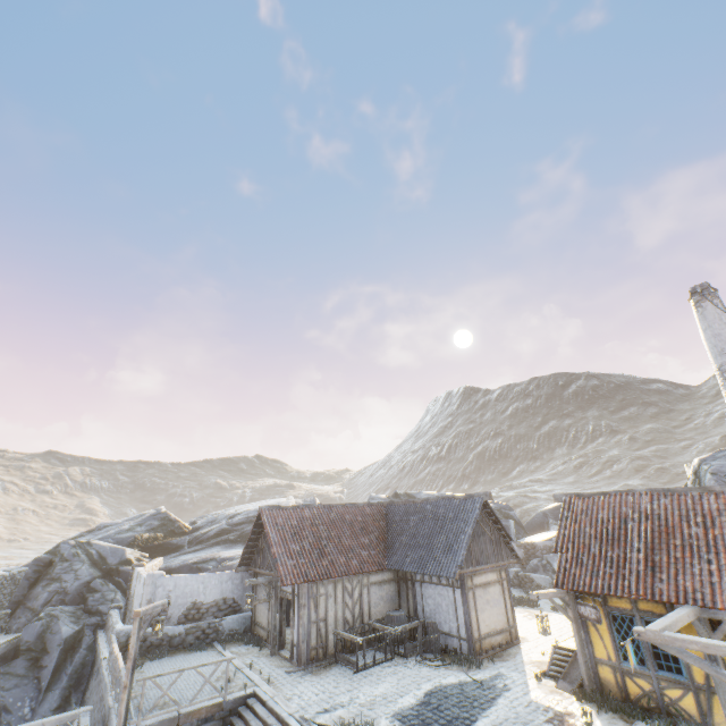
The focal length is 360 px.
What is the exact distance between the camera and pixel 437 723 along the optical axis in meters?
10.2

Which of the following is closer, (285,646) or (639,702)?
(639,702)

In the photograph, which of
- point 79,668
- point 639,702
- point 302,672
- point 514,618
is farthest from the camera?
point 79,668

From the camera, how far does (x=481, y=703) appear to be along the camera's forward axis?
11.0m

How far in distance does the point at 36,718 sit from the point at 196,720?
43.6 ft

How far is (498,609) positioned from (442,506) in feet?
15.2

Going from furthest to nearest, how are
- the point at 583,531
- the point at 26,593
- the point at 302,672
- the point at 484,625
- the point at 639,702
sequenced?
the point at 26,593 > the point at 484,625 > the point at 302,672 > the point at 583,531 > the point at 639,702

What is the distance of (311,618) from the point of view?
1498 cm

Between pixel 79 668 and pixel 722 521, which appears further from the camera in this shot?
pixel 79 668

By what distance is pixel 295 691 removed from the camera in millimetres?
12391

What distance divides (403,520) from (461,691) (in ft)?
26.8

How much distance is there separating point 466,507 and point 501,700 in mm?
6851

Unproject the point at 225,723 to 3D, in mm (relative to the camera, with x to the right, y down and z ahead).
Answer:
(-4521, 11813, 11906)

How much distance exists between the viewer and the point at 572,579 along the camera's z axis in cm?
1189

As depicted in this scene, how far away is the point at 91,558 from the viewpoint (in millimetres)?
24438

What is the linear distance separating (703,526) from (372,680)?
467 inches

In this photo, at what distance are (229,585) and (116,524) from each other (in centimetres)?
2025

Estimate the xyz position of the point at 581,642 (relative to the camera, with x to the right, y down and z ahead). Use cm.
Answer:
(691, 885, 1148)

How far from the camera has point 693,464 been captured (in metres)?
17.6

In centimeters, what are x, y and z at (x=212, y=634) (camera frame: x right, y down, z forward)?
(-732, 1324, 1769)

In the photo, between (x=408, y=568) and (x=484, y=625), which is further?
(x=408, y=568)

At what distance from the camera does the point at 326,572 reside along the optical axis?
52.4 feet

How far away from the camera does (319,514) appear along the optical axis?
19141mm
